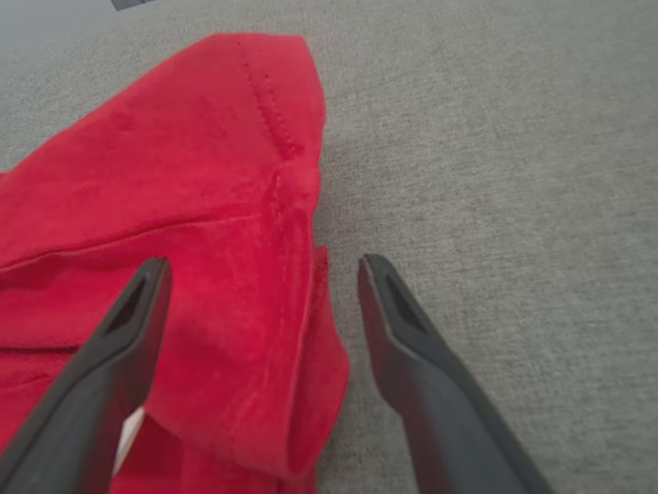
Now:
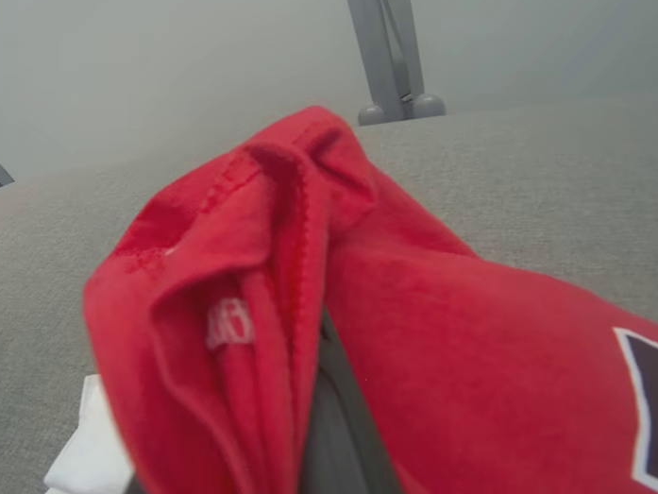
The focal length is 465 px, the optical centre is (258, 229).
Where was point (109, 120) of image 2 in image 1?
out of view
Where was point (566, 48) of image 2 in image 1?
out of view
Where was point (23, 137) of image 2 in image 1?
out of view
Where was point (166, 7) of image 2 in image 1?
out of view
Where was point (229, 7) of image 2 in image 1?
out of view
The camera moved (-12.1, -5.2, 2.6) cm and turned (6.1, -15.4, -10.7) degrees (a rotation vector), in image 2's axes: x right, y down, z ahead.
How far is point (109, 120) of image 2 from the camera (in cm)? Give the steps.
Same point in image 1: out of view, so can't triangulate
Estimated depth ≈ 89.1 cm
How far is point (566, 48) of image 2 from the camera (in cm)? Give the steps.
Same point in image 1: out of view, so can't triangulate
Estimated depth ≈ 52.2 cm
